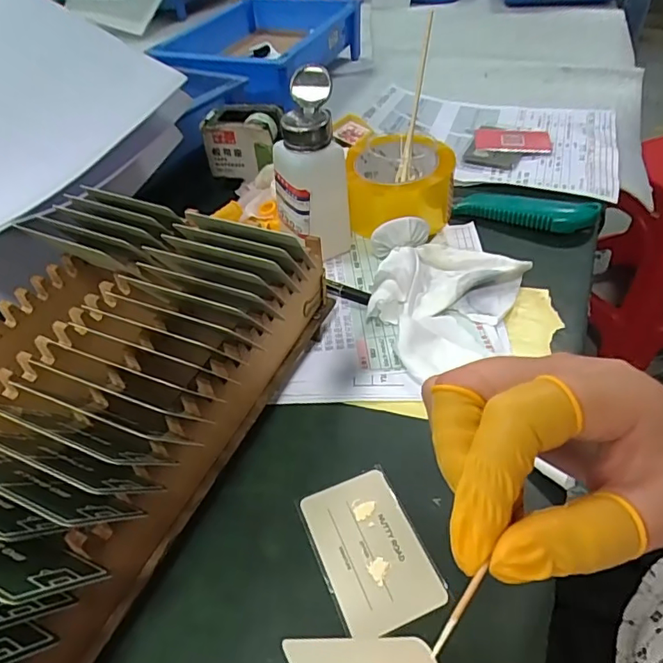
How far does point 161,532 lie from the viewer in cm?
27.5

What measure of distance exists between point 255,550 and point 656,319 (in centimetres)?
125.2

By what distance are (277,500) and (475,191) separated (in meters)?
0.385

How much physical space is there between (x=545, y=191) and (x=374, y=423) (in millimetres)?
339

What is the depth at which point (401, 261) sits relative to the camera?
16.90 inches

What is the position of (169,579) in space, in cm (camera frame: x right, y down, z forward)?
(-8.9, 13.6, 28.1)

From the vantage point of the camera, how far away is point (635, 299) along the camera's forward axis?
1217 mm

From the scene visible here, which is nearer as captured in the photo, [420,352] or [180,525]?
[180,525]

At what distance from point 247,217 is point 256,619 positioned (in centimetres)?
35.5

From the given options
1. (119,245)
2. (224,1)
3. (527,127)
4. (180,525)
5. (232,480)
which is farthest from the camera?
(224,1)

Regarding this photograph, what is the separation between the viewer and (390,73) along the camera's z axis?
0.771 meters

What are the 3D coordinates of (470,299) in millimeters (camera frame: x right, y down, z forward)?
(113, -26, 419)

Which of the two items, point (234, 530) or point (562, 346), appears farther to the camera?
point (562, 346)

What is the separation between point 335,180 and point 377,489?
0.866ft

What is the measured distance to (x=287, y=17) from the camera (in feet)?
2.547

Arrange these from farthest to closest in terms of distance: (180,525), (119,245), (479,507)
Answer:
1. (119,245)
2. (180,525)
3. (479,507)

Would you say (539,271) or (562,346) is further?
(539,271)

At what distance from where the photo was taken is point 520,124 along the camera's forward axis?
64.2 centimetres

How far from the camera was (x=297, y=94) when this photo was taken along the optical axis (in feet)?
1.296

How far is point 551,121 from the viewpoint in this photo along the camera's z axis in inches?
25.21

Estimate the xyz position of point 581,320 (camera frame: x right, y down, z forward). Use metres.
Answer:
(0.198, -0.008, 0.405)

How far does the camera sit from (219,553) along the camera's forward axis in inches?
11.38

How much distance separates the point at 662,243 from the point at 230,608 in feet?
4.028
